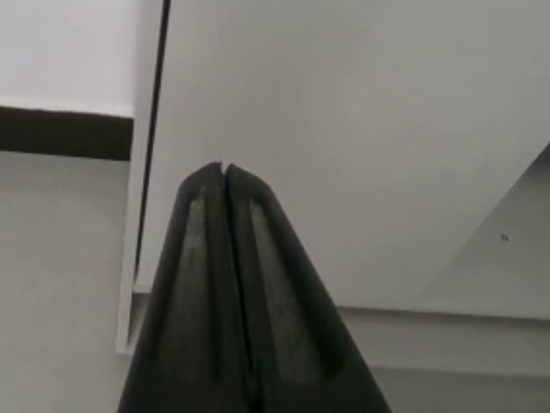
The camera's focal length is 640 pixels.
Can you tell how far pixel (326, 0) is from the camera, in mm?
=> The depth of pixel (326, 0) is 348 mm.
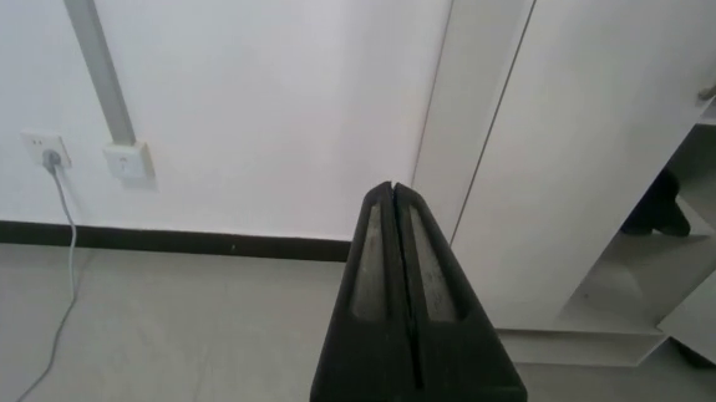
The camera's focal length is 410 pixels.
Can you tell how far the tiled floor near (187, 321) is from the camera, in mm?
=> The depth of the tiled floor near (187, 321) is 910 mm.
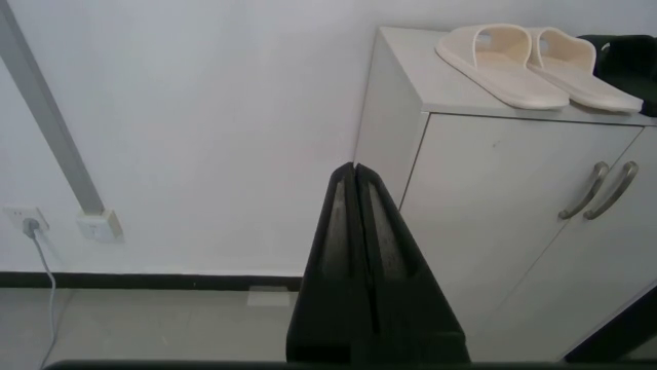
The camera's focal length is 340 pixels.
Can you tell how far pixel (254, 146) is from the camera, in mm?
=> The depth of pixel (254, 146) is 747 mm.
